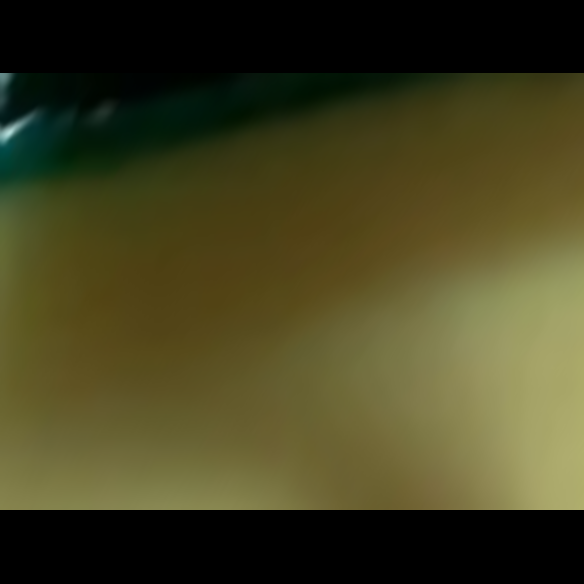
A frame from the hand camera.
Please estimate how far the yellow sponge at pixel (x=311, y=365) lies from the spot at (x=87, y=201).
0.023 metres
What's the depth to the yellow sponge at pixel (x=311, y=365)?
0.065 metres
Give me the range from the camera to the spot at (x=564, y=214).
0.069 metres
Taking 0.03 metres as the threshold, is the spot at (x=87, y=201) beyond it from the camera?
Yes
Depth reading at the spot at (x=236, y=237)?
0.068 metres
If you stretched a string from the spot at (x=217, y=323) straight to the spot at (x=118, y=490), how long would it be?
0.015 metres
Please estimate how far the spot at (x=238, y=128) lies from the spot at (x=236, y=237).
0.011 metres
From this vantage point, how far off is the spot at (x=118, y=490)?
0.065 metres
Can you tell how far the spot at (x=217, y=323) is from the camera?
0.066 metres
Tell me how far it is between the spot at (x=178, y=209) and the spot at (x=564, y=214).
0.031 metres
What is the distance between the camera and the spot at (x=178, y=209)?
0.069 metres
